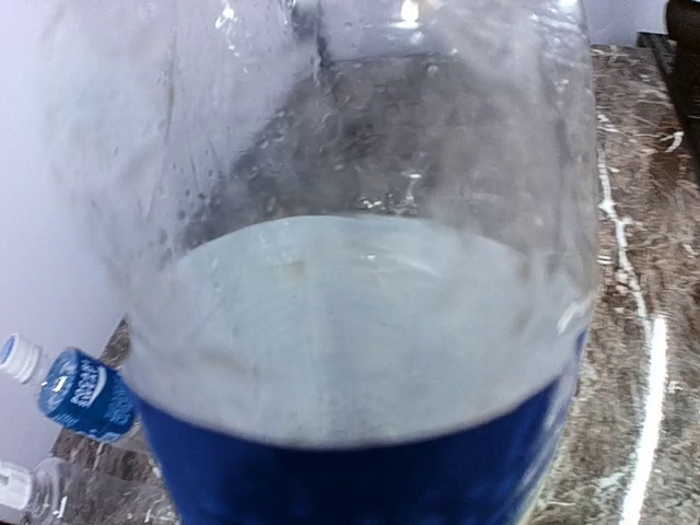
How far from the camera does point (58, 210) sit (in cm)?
43.1

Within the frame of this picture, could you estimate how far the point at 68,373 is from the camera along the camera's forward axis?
0.706 feet

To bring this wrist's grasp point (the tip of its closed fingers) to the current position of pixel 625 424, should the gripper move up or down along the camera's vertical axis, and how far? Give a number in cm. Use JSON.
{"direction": "down", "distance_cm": 6.1}

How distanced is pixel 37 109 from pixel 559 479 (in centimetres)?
69.9

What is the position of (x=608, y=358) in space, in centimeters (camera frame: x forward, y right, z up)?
(23.2, 20.6, -7.3)

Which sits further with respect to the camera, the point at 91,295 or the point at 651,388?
the point at 91,295

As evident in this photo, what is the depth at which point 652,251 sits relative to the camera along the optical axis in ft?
0.85

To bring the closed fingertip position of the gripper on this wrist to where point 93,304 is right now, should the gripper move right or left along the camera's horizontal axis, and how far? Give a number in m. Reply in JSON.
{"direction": "left", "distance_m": 0.385}

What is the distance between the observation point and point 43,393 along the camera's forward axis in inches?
7.93

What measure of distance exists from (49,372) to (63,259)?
0.32 meters

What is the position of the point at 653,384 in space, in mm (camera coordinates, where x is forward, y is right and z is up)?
(202, 233, -90)

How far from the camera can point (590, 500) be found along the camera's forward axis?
0.588 ft

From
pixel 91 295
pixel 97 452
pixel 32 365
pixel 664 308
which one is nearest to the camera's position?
pixel 32 365

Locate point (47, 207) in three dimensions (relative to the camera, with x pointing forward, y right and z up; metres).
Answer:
(0.416, -0.415, 0.079)

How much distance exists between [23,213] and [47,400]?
335 mm

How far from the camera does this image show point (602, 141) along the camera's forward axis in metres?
0.35

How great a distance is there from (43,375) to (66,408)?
2.9 cm

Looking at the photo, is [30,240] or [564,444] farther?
[30,240]

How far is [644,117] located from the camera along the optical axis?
346 millimetres

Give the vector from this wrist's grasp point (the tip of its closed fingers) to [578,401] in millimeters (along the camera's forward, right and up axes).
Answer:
(132, 171, -48)

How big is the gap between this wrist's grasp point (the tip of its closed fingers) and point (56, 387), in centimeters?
23.9

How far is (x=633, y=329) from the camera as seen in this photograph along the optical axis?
23.3 cm

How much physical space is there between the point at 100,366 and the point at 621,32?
92.4 centimetres

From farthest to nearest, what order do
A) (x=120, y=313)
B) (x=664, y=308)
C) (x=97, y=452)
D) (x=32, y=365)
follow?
(x=120, y=313) > (x=97, y=452) > (x=664, y=308) > (x=32, y=365)

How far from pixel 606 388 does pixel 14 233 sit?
0.68 meters

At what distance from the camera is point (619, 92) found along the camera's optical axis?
388 mm
